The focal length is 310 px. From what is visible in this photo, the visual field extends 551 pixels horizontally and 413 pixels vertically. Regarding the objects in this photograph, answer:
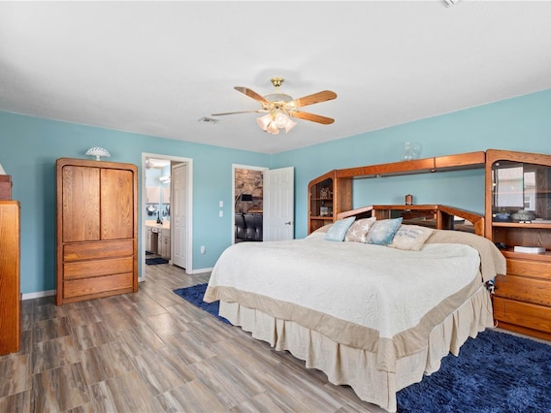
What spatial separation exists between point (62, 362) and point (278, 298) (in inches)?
69.5

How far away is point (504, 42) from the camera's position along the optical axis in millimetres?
2211

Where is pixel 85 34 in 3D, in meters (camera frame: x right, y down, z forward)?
(-1.30, -1.18, 2.07)

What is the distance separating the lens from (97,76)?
2.70m

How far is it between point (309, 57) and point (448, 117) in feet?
7.75

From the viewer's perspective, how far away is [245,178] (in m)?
8.54

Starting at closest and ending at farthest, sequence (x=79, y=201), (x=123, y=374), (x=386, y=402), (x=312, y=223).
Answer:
(x=386, y=402) < (x=123, y=374) < (x=79, y=201) < (x=312, y=223)

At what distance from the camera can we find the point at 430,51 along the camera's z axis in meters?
2.35

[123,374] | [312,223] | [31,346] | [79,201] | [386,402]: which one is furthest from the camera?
[312,223]

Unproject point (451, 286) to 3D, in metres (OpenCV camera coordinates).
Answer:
(1.35, 0.61, 2.36)

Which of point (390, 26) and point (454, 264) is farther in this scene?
point (454, 264)

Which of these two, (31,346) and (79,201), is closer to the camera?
(31,346)

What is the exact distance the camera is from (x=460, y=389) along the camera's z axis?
2.06 metres

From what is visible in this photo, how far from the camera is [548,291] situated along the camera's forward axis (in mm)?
2836

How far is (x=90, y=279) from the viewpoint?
3.91 meters

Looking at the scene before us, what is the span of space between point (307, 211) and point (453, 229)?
2235mm

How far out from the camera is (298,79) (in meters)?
2.77

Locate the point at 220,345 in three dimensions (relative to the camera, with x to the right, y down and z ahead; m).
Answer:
(-0.48, 1.23, 2.68)

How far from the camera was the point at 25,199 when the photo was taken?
3.91 meters

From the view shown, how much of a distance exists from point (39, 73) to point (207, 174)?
3.14 metres

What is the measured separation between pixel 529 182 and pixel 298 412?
3031 millimetres

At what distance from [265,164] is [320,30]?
4.47m

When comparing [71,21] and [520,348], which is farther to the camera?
[520,348]
